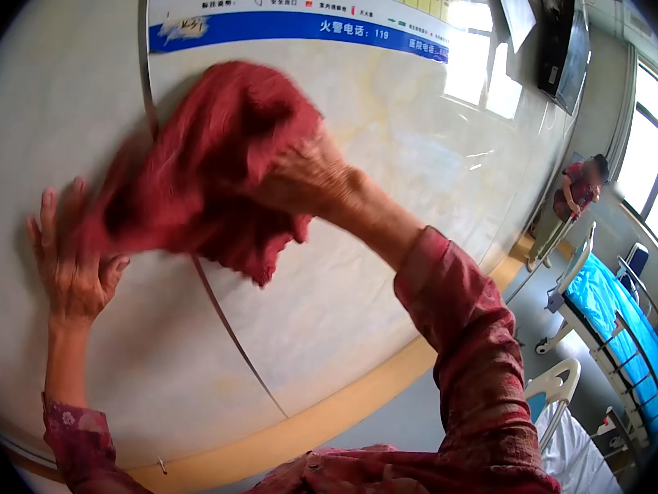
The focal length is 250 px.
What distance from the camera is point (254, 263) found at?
290 millimetres

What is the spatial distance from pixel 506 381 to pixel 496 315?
0.069m

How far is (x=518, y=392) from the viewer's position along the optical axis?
146 mm

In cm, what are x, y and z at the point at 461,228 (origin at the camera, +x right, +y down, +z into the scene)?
(94.2, -13.1, 162.8)

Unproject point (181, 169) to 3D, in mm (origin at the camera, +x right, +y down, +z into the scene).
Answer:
(-99, -51, 143)

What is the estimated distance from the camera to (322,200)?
8.69 inches

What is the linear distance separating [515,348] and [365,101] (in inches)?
11.78

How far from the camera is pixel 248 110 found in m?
0.156

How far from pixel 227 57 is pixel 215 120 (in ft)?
0.183

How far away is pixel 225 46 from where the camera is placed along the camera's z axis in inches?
5.40

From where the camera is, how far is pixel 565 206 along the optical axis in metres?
1.308

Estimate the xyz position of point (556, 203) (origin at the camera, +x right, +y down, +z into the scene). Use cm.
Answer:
(175.6, -32.0, 132.9)

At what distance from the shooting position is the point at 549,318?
1273mm

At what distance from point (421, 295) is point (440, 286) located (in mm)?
22

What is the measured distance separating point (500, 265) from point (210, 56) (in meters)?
2.137

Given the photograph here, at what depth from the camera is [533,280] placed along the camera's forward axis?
1526 mm

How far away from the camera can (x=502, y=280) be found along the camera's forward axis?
5.144ft

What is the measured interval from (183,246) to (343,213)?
0.160 metres
